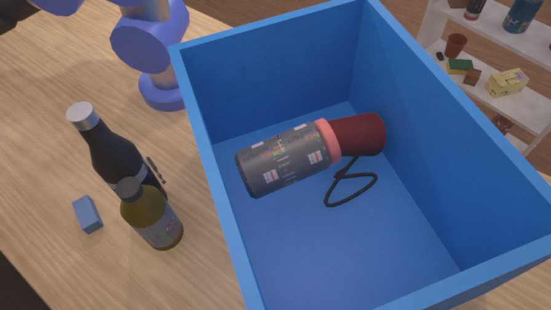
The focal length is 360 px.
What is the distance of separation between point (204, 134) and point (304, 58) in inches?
9.80

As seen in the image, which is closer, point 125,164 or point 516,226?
point 516,226

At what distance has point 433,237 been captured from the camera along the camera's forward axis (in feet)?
1.76

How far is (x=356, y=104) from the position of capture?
2.177 ft

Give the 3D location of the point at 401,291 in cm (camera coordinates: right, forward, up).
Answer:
(17.4, 49.6, -18.9)

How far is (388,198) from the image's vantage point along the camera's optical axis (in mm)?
575

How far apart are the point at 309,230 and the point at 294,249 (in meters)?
0.04

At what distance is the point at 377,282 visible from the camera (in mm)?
505

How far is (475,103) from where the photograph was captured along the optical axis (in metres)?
1.88

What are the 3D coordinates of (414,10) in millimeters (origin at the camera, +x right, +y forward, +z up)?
(903, 2329, 935)

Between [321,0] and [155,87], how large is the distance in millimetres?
2048

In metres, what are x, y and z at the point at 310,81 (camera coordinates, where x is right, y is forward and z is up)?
(0.060, 0.613, 0.125)

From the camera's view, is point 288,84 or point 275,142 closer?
point 275,142

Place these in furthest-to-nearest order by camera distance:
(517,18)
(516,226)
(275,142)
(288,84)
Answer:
(517,18)
(288,84)
(275,142)
(516,226)

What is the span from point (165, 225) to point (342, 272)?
0.854ft

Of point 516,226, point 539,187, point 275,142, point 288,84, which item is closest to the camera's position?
point 539,187

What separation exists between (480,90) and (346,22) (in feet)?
4.18

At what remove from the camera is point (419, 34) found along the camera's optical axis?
1.58 metres

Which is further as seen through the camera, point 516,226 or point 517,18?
point 517,18

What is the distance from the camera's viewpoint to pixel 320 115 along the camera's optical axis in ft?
2.22

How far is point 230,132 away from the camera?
0.64m

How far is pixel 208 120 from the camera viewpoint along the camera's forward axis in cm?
60.0

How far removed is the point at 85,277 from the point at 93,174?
0.595ft
